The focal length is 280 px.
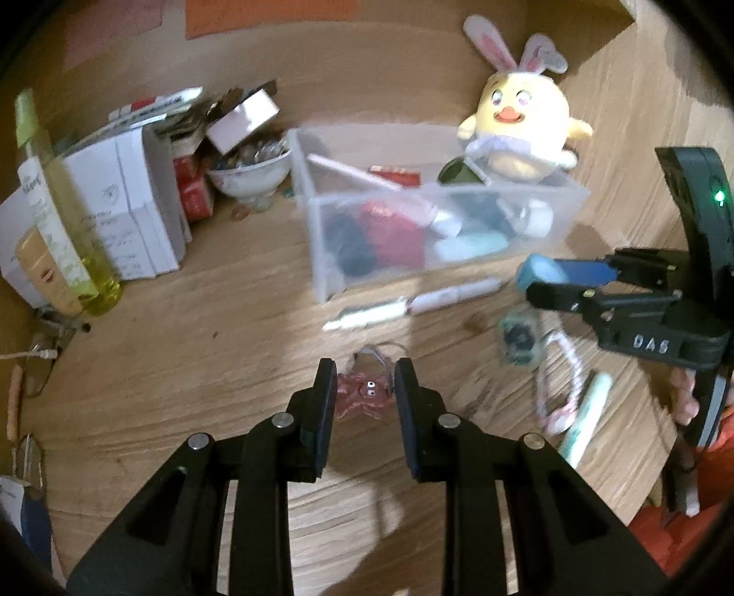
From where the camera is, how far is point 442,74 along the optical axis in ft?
1.034

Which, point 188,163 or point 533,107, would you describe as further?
point 533,107

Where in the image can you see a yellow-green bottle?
(55, 216)

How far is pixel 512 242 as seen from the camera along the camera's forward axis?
216 mm

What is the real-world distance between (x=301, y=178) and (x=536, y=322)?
177mm

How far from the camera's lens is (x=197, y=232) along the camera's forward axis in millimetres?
248

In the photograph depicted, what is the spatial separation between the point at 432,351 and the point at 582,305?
9.7 cm

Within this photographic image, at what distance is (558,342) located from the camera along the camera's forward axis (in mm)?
165

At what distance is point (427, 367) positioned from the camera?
0.521 ft

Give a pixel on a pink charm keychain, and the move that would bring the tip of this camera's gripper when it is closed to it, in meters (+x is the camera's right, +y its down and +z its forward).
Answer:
(360, 397), offset (-0.002, 0.009, -0.012)

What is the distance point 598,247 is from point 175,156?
0.470m

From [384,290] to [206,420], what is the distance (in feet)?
0.475

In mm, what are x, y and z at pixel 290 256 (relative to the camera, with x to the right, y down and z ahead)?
(-62, -32, 223)

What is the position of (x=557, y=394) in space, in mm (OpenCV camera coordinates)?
(122, 62, 143)

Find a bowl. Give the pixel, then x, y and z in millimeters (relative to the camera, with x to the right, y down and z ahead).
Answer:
[250,177], at (-113, -116, 240)

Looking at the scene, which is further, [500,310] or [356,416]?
[500,310]

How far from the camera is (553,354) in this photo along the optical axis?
0.532 ft

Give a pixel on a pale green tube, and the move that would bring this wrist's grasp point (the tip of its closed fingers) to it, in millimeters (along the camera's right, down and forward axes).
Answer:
(587, 422), offset (130, 39, -16)

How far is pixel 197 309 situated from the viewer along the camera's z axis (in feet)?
0.599

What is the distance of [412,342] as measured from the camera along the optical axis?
0.561 feet

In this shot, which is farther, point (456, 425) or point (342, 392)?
point (342, 392)
